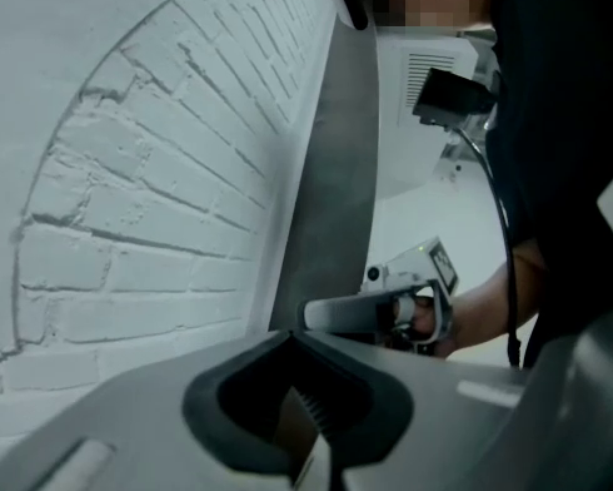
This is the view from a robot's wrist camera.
Operator: Ranking the spot at pixel [394, 188] and the spot at pixel [272, 299] by distance from the camera, which comes out farther?
Options: the spot at pixel [272, 299] | the spot at pixel [394, 188]
Robot: the spot at pixel [394, 188]
Operator: How far away does the grey pillar at [332, 172] sit from the point where this was shot?
Options: 157.6cm | 51.2cm | 89.8cm
Robot: 51.2cm
Operator: Camera distance of the spot at pixel [149, 315]?
Options: 19.0cm | 39.2cm | 4.4cm | 9.2cm
Robot: 19.0cm
